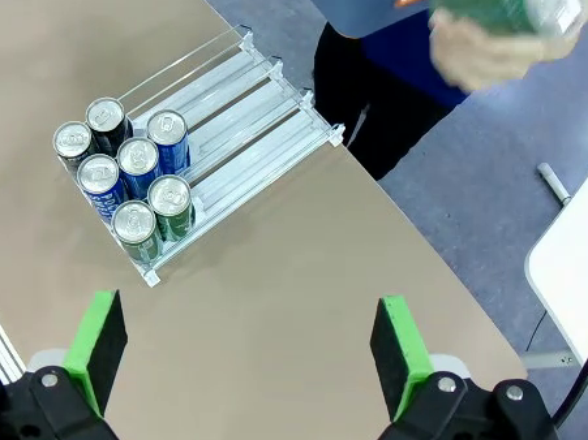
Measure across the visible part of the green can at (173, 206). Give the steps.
True span ≈ 4.3 cm
Edges: (157, 213), (191, 200)
Apparent span = √((191 − 157)² + (213 − 200)²) = 36 px
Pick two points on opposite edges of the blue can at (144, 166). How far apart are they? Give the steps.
True span ≈ 4.4 cm
Edges: (123, 174), (158, 162)
Apparent span = √((158 − 123)² + (174 − 162)²) = 37 px
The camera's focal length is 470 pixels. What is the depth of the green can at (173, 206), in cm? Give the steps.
Depth = focal length × true span ÷ apparent span = 470 × 4.3 ÷ 36 = 56.1 cm
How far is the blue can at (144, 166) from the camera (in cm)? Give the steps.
Depth = focal length × true span ÷ apparent span = 470 × 4.4 ÷ 37 = 55.9 cm
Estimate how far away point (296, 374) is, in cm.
61.0
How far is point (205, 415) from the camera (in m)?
0.58
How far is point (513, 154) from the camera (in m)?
1.83
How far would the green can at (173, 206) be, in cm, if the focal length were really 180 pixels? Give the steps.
Depth = focal length × true span ÷ apparent span = 180 × 4.3 ÷ 36 = 21.5 cm
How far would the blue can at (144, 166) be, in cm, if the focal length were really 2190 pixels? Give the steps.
Depth = focal length × true span ÷ apparent span = 2190 × 4.4 ÷ 37 = 260.4 cm
